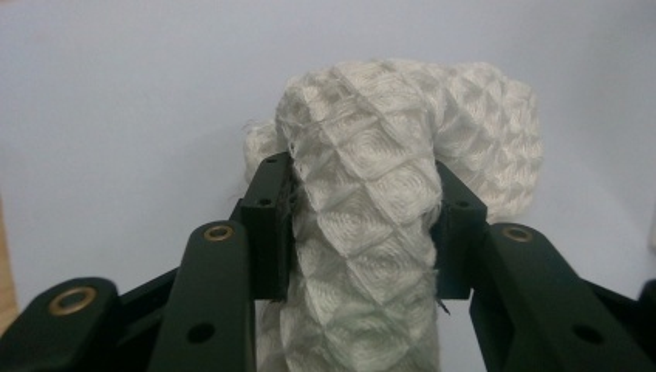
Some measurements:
Seen from the camera, the spot at x=539, y=96 lies at a depth of 7.6 inches.
The spot at x=571, y=163 appears at a camera distance of 6.8 inches.
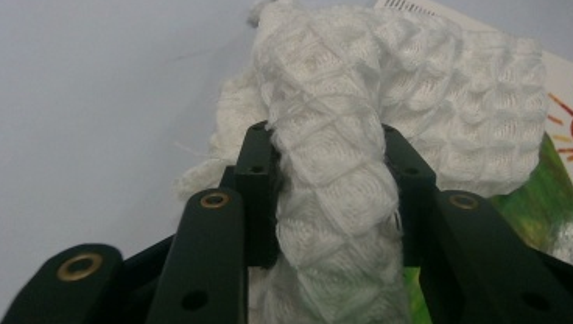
Seen from the camera, the spot at x=469, y=49 lies at a depth of 4.4 inches.
The spot at x=432, y=282 appears at a camera distance of 2.8 inches.
